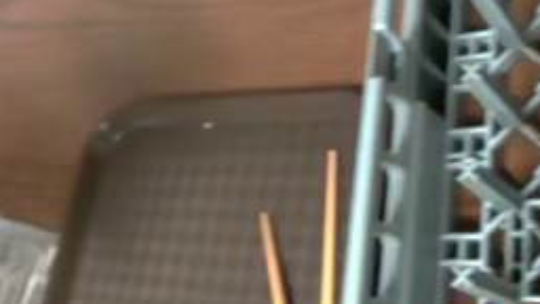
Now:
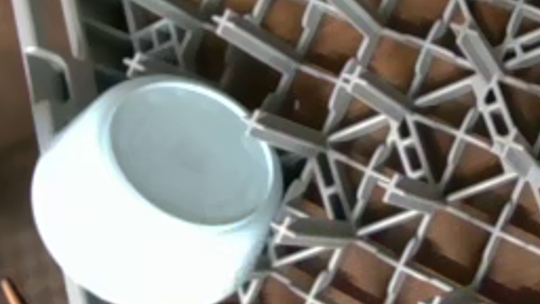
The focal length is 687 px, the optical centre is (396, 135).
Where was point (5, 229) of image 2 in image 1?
[280, 168]
